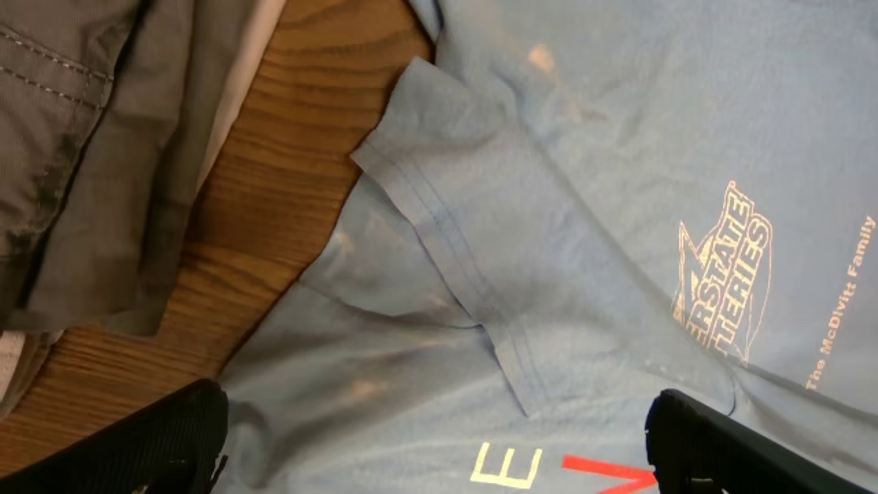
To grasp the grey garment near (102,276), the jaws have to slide left.
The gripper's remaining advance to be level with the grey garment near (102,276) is 4.3 cm.
